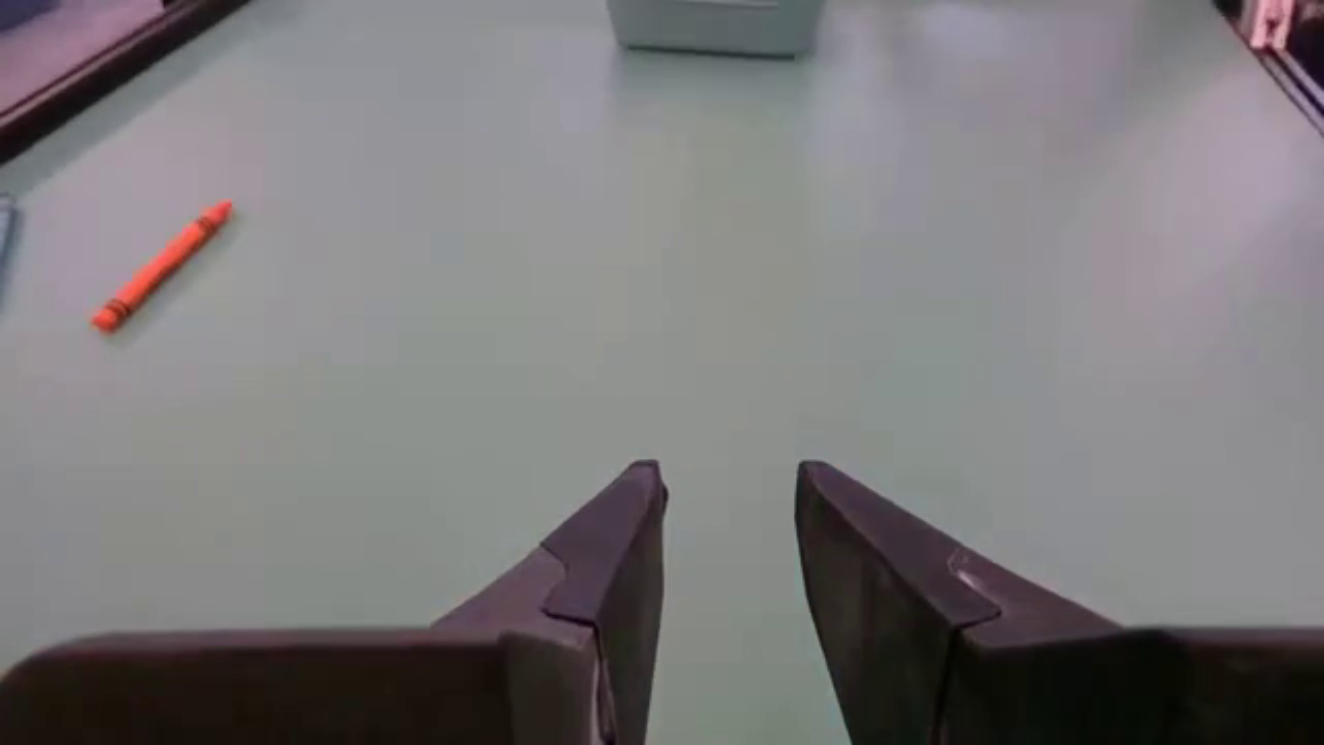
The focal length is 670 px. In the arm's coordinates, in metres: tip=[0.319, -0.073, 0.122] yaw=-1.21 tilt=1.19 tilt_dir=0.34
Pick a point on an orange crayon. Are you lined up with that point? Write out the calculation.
Orange crayon: at (203, 226)
Spot straight below the gripper: (693, 728)
Offset right in the picture ≈ -0.224 m
Offset up in the picture ≈ 0.211 m
Picture right, in the arm's axes = (cos(yaw), sin(yaw)) = (cos(-1.21), sin(-1.21)) = (0.353, -0.936)
Picture up, in the arm's axes = (-sin(yaw), cos(yaw)) = (0.936, 0.353)
Move = offset right · picture right + offset up · picture up = -0.224 · (0.353, -0.936) + 0.211 · (0.936, 0.353) = (0.118, 0.284) m
New position = tip + move = (0.319, -0.073) + (0.118, 0.284) = (0.437, 0.211) m
Distance to move = √(0.118² + 0.284²) = 0.308 m
Lined up (within 0.02 m)? 0.308 ≥ 0.02, so no
